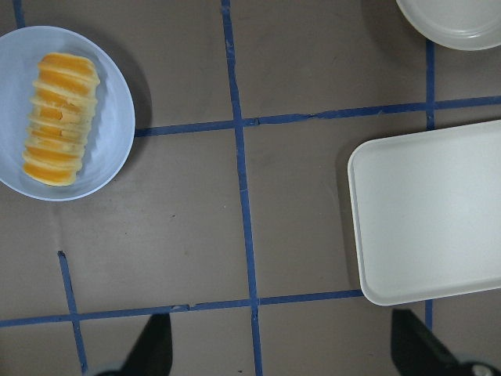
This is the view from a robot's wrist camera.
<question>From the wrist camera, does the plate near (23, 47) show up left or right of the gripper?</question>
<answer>left</answer>
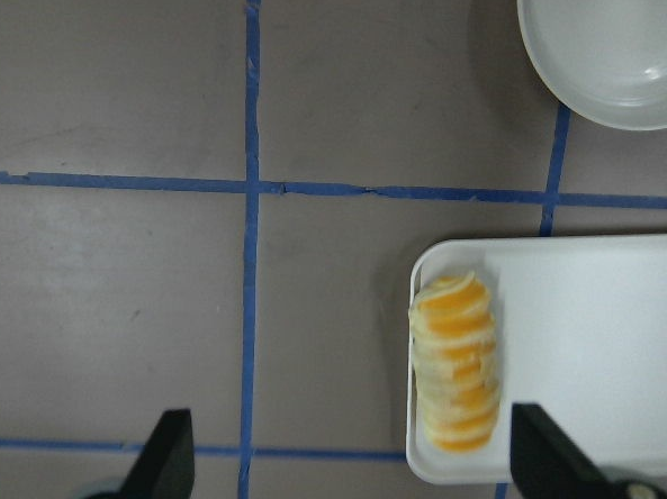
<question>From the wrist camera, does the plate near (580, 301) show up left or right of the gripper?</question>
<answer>right</answer>
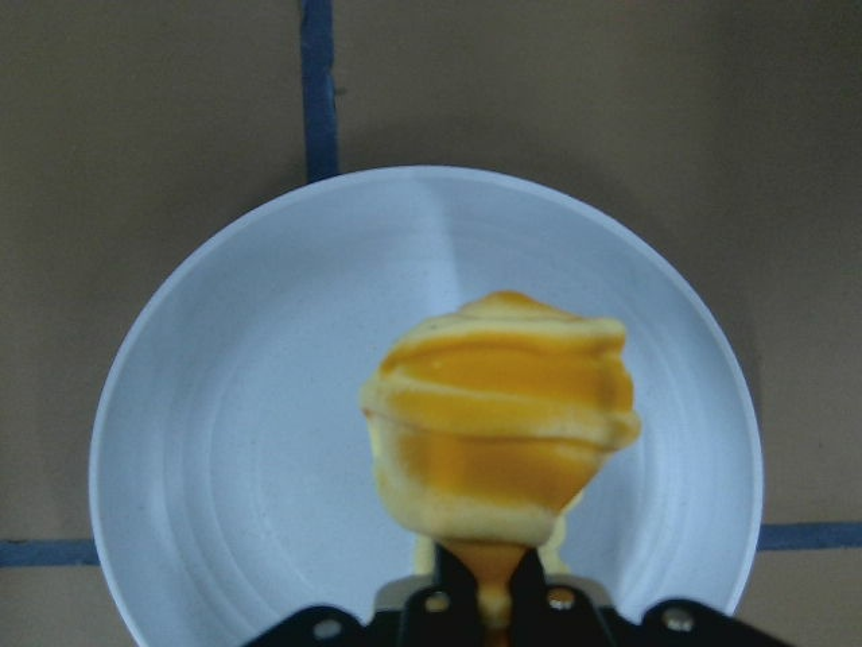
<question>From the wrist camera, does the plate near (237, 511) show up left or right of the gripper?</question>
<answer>left</answer>
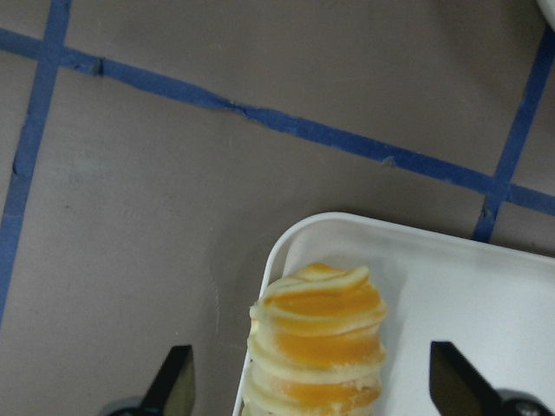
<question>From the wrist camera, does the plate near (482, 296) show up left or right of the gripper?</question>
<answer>right</answer>
